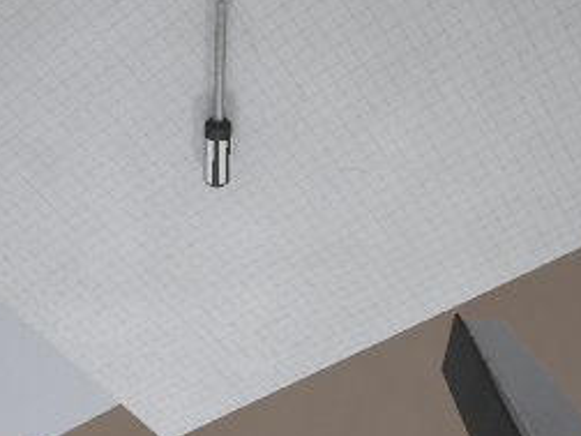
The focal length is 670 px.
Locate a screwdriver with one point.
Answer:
(217, 123)

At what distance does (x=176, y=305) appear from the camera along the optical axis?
466mm

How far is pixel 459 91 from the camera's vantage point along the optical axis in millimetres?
393

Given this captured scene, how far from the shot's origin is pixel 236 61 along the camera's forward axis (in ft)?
1.203

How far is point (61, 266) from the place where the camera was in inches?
17.20

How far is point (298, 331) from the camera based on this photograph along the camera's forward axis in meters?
0.490

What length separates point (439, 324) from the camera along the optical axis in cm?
86.6
